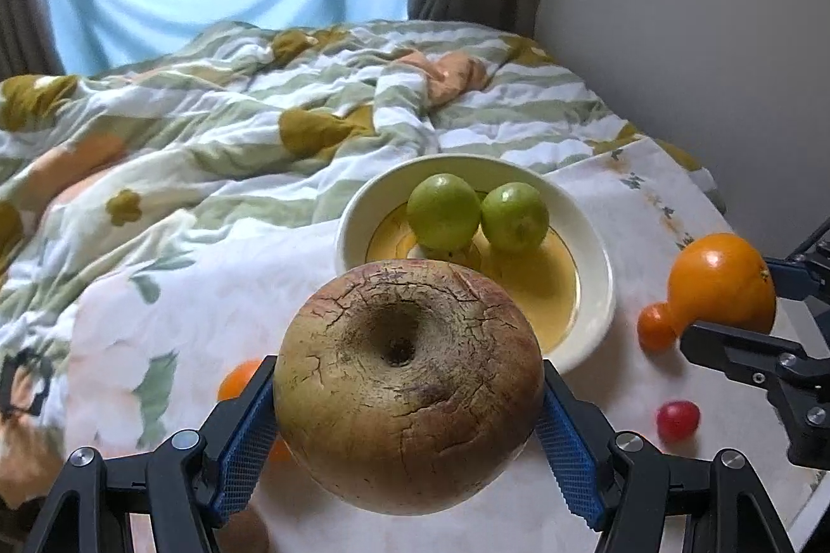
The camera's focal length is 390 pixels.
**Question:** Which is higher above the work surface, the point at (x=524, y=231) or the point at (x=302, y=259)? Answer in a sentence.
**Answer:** The point at (x=524, y=231) is higher.

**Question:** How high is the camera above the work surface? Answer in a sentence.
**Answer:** It's 23.3 cm up.

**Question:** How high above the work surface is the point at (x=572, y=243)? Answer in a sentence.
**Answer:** Its height is 1.5 cm.

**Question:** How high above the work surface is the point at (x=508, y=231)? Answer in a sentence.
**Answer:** It's 3.8 cm up.

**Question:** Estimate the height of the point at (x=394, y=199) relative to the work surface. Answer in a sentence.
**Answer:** Its height is 1.9 cm.

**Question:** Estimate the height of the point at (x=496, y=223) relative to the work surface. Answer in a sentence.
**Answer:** It's 4.0 cm up.

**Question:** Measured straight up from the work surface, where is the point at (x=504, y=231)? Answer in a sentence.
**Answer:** It's 3.7 cm up.

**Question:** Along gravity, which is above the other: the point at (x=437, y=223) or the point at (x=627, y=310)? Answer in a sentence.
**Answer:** The point at (x=437, y=223) is higher.

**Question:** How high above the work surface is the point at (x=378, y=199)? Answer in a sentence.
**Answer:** It's 2.6 cm up.

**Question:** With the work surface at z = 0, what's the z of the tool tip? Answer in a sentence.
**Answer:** I'd estimate 10.8 cm.

